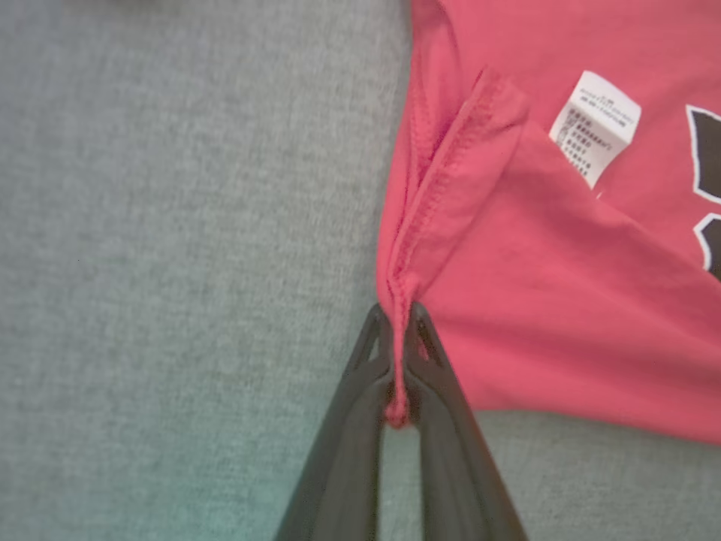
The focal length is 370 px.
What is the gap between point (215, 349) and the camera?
102 millimetres

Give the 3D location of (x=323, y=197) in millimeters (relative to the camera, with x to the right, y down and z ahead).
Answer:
(-11, -22, 113)

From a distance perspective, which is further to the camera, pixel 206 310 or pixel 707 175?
pixel 707 175

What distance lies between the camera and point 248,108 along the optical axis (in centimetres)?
11.4

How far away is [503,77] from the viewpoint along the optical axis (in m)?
0.12

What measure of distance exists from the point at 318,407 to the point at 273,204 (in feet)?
0.20

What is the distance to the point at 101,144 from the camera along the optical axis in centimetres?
10.6

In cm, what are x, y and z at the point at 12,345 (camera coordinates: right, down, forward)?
(-8.7, 1.9, 9.6)

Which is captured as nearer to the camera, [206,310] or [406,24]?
[206,310]

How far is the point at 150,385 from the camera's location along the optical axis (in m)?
0.10

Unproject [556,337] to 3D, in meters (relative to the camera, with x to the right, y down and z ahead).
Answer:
(0.062, 0.021, 0.110)

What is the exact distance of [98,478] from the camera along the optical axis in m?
0.09

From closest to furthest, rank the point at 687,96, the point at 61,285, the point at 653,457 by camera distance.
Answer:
the point at 61,285 → the point at 653,457 → the point at 687,96

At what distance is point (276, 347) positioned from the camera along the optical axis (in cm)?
10.4

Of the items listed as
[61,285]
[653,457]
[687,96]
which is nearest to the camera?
[61,285]

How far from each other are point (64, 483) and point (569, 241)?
160 millimetres

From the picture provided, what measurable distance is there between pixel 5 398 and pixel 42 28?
10.2 cm

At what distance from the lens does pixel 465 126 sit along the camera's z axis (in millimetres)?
110

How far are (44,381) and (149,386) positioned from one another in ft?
0.08

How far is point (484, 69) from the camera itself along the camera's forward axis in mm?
115

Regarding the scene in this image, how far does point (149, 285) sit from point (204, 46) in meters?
0.07

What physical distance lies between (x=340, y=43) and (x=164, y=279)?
9.2 cm
